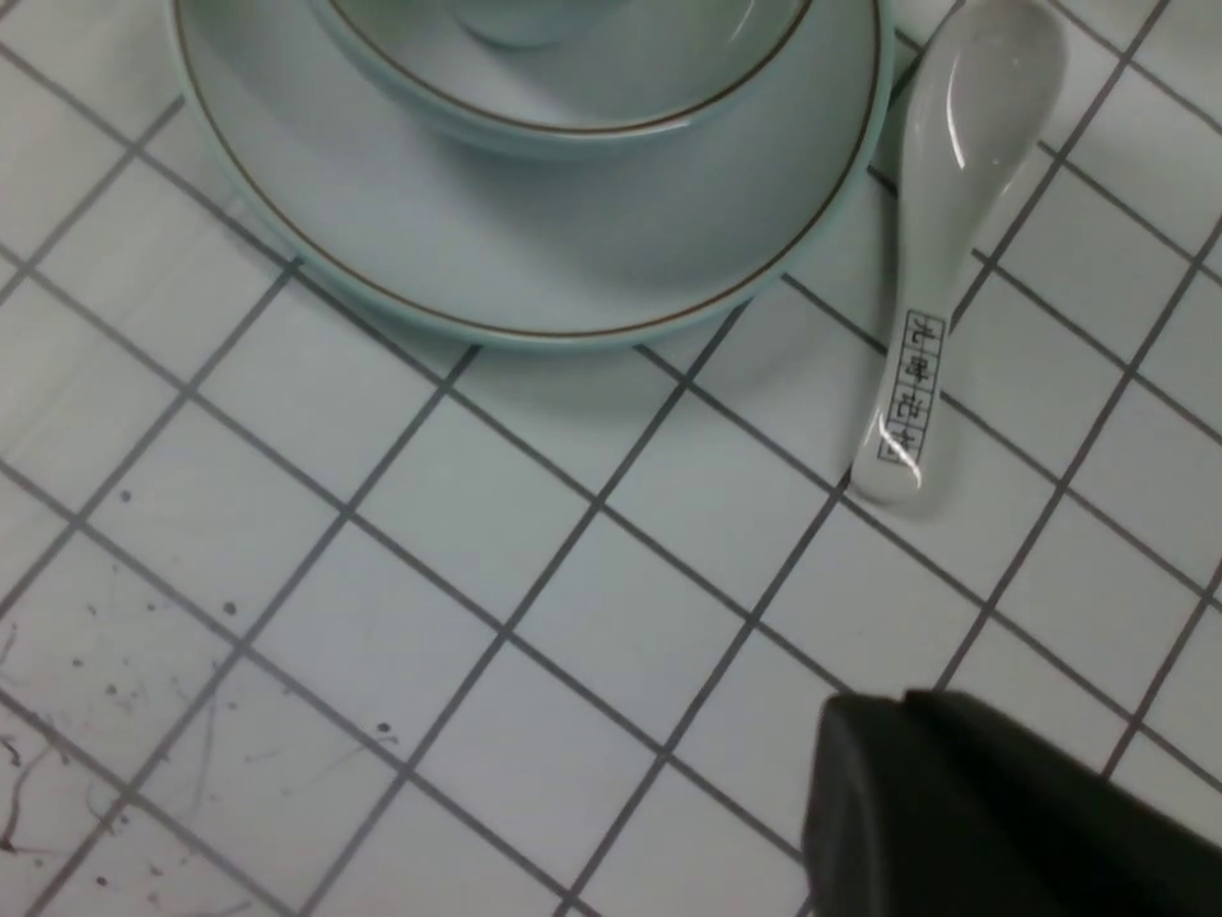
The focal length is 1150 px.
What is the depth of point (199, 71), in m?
0.270
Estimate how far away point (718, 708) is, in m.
0.281
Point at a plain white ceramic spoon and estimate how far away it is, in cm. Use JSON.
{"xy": [988, 84], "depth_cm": 29.6}
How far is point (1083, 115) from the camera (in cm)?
32.5
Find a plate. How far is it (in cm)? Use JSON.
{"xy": [546, 256], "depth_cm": 28.4}
